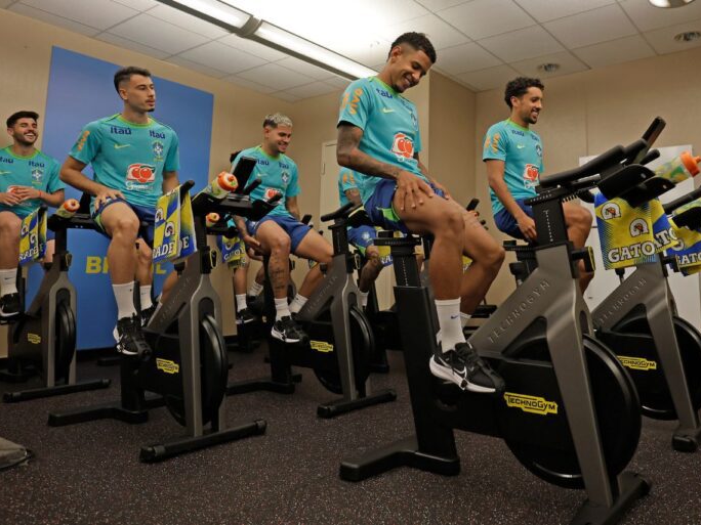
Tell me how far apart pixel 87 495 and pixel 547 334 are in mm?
1364

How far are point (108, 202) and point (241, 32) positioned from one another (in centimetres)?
234

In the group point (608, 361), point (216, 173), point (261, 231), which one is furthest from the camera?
point (216, 173)

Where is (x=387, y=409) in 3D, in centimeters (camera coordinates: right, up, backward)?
(19, -74, -258)

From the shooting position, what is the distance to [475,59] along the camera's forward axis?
16.5 ft

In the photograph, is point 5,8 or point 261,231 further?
point 5,8

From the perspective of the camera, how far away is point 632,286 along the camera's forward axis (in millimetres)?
2181

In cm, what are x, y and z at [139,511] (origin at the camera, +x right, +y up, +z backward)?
(-56, -66, -135)

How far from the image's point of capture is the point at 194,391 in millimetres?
1930

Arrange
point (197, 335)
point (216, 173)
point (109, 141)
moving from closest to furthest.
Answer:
point (197, 335), point (109, 141), point (216, 173)

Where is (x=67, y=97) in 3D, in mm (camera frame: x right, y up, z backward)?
(-2355, 1371, -4229)

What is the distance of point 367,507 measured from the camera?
140 cm

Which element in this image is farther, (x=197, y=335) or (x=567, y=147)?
(x=567, y=147)

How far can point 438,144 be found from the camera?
538cm

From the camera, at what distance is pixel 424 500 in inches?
57.1

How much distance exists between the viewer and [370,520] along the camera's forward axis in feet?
4.32

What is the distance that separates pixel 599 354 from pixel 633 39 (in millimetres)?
4230

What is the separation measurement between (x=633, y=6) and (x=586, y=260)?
350cm

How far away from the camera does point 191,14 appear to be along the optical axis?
3876mm

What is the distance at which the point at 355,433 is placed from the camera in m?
2.15

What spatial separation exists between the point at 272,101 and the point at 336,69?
128 centimetres

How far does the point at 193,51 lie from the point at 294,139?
1764mm

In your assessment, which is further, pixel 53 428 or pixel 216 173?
pixel 216 173
